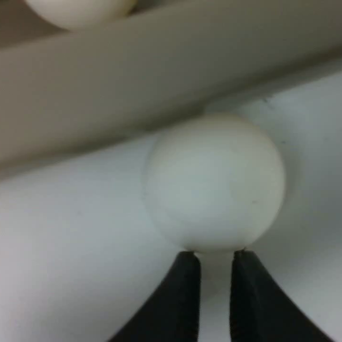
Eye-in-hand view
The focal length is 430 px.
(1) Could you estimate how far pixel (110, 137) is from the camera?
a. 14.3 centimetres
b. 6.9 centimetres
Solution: a
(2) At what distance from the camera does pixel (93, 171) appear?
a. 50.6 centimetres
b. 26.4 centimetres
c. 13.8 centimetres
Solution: c
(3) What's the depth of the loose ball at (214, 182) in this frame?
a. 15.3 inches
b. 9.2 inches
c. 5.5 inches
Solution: c
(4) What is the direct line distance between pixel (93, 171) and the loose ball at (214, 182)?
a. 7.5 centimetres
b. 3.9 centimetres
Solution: b
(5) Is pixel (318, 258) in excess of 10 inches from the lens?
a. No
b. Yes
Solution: a
